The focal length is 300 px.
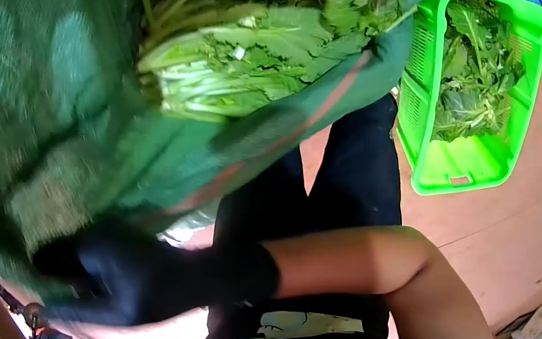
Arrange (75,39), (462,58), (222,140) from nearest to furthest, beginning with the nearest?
(75,39) < (222,140) < (462,58)

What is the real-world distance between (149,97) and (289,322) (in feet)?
1.335

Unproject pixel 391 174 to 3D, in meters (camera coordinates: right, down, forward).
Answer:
(0.274, 0.016, 0.637)

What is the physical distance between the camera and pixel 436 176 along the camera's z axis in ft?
3.390

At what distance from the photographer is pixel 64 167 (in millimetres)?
193

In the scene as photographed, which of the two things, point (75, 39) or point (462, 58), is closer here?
point (75, 39)

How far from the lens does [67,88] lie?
0.188 metres

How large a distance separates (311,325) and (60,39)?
398 millimetres

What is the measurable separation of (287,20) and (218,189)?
311 millimetres

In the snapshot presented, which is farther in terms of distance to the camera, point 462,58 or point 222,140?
point 462,58

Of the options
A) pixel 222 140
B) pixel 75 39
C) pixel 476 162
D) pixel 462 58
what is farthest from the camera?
pixel 476 162

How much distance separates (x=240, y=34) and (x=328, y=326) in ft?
1.416

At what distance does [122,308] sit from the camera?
141 millimetres

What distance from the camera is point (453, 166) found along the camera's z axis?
41.69 inches

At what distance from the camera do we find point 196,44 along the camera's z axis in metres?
0.410

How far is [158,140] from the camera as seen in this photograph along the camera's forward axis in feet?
1.297

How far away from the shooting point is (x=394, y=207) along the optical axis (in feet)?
1.883

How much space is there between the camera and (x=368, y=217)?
529mm

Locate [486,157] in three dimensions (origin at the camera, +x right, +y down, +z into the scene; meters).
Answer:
(0.928, -0.018, 1.028)

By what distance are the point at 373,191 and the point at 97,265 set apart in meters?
0.533

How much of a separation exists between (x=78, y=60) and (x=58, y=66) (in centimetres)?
1.7

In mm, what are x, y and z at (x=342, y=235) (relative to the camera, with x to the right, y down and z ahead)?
(60, 56, 241)
